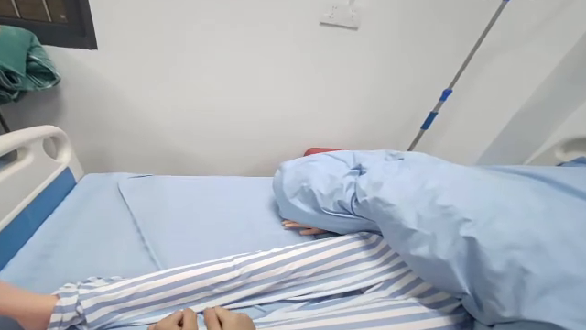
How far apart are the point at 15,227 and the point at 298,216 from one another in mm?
708

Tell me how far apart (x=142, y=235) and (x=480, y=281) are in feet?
2.35

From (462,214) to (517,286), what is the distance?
15.1cm

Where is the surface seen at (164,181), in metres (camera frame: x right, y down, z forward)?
(-0.470, 0.081, 0.988)

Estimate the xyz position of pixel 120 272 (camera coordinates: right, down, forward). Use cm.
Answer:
(-37.6, 30.5, 52.8)

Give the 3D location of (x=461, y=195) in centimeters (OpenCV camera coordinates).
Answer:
(29.2, 7.9, 54.7)

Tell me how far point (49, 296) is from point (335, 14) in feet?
5.04

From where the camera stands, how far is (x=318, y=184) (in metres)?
0.74

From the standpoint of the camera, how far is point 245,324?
1.200 ft

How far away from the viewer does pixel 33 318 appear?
14.02 inches

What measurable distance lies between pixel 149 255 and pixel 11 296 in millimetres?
275

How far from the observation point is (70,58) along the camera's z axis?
1.15 metres

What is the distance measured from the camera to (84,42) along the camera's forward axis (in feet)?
3.73

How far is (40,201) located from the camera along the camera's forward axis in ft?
2.16

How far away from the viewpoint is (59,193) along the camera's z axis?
2.509ft

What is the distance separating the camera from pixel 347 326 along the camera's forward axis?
425mm

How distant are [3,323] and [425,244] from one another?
30.71 inches

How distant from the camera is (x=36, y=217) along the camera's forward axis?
629mm
